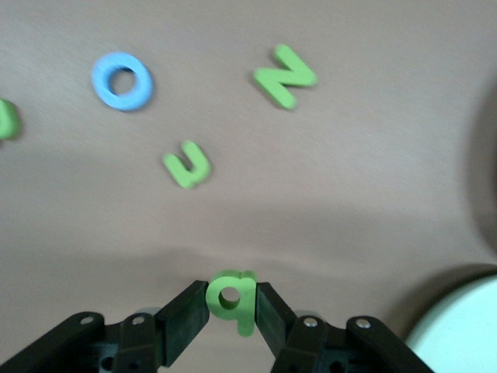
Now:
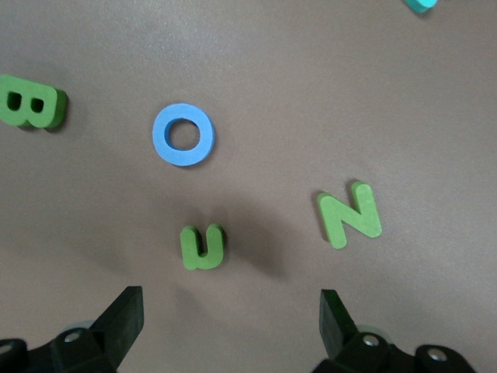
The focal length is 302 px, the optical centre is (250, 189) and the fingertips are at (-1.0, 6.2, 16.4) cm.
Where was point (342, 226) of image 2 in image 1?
[284, 87]
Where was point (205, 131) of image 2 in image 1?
[139, 71]
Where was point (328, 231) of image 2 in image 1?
[275, 98]
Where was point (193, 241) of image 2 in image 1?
[177, 162]
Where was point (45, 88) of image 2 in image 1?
out of view
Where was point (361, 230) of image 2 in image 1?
[301, 84]
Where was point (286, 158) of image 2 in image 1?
[213, 59]
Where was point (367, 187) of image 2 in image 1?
[285, 47]
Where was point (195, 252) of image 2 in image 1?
[185, 170]
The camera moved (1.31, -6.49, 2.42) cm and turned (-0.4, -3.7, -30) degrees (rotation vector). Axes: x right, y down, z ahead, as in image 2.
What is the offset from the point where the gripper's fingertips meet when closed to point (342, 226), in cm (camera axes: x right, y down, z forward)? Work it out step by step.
Same point in image 1: (284, 87)
Lens distortion: small
Corrected for the turn = (284, 87) rotated by (0.4, 3.7, 30) degrees = (351, 119)
Parallax in y = 119 - 226 = -107 px
Pixels from centre = 119 - 189 = -70 px
Depth = (focal length * move down - pixels from centre * move ahead) / parallax = (302 * (-6.49) - (-70) * 2.42) / (-107) = (-1959.98 - (-169.4)) / (-107) = -1790.58 / (-107) = 16.7 cm
Right of the camera = (x - centre x) * depth / focal length = (342 - 250) * 16.7 / 302 = 5.1 cm
Down from the camera = (y - centre y) * depth / focal length = (226 - 189) * 16.7 / 302 = 2.0 cm
Offset = (right, down, depth) - fingertips = (5.1, 2.0, 16.7) - (-1.0, 6.2, 16.4) = (6.1, -4.2, 0.3) cm
Would closing now pinch that exact spot? no
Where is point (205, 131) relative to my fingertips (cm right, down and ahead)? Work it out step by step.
Same point in image 1: (139, 71)
Lens distortion: small
Corrected for the turn = (139, 71) rotated by (0.4, 3.7, 30) degrees = (232, 36)
Parallax in y = 36 - 131 = -95 px
Pixels from centre = 36 - 189 = -153 px
Depth = (focal length * move down - pixels from centre * move ahead) / parallax = (302 * (-6.49) - (-153) * 2.42) / (-95) = (-1959.98 - (-370.26)) / (-95) = -1589.72 / (-95) = 16.7 cm
Right of the camera = (x - centre x) * depth / focal length = (205 - 250) * 16.7 / 302 = -2.5 cm
Down from the camera = (y - centre y) * depth / focal length = (131 - 189) * 16.7 / 302 = -3.2 cm
Offset = (right, down, depth) - fingertips = (-2.5, -3.2, 16.7) - (-1.0, 6.2, 16.4) = (-1.5, -9.4, 0.3) cm
Would closing now pinch that exact spot? no
